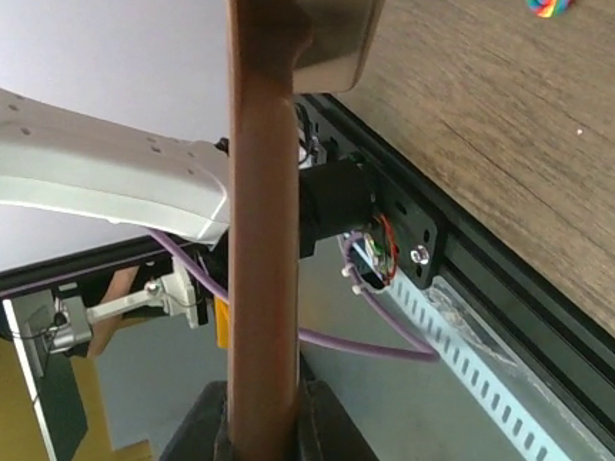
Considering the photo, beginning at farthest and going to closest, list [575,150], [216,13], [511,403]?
[216,13], [511,403], [575,150]

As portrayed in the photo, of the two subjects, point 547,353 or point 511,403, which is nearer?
point 547,353

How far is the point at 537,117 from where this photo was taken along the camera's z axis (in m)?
0.311

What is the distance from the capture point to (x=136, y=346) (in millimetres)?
3478

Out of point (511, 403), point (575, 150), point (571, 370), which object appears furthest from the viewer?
point (511, 403)

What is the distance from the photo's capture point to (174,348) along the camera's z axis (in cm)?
350.8

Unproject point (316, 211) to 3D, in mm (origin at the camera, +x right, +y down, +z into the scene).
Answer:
(6, -15, 446)

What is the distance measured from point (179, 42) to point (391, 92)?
33.8 cm

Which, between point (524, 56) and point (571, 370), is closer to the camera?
point (524, 56)

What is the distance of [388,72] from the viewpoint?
42.7cm

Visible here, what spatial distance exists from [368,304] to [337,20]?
49.2 centimetres

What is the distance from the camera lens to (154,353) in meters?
3.483

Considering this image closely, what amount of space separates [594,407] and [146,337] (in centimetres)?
343.8

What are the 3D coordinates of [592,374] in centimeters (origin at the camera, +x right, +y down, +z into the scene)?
(15.7, 8.0, 32.4)

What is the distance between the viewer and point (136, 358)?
3.455 metres

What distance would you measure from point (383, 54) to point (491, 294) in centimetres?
19.3

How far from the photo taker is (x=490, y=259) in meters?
0.382

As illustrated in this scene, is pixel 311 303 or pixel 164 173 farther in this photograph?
pixel 311 303

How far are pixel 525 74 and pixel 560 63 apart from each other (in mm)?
23

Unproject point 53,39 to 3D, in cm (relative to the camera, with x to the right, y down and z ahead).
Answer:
(-28.2, -21.3, 58.7)

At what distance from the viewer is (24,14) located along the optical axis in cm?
55.9

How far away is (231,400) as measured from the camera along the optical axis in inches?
2.97

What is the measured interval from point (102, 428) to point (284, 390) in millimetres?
3735
